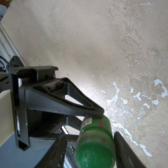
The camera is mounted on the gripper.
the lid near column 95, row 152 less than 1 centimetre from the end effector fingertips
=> no
